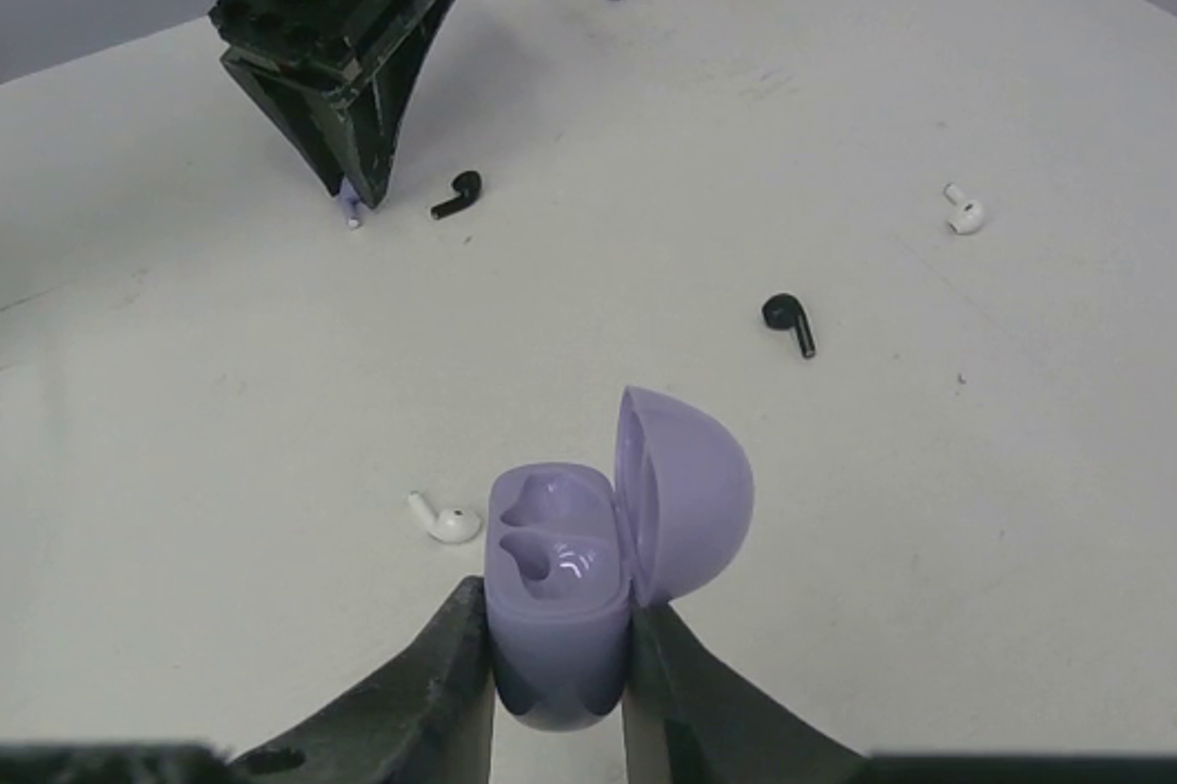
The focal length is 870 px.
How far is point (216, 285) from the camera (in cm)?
41.9
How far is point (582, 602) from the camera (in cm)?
11.6
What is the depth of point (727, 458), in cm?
12.4
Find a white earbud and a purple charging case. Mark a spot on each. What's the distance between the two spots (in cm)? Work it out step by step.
White earbud: at (456, 525), depth ≈ 33.0 cm
Purple charging case: at (578, 547), depth ≈ 12.7 cm
Difference in the image plane ≈ 4.5 cm
Depth difference = 33.0 − 12.7 = 20.3 cm
Distance = √(difference in the image plane² + depth difference²) = √(4.5² + 20.3²) = 20.8 cm
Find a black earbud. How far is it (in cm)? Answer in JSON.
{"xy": [785, 314], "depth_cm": 37.7}
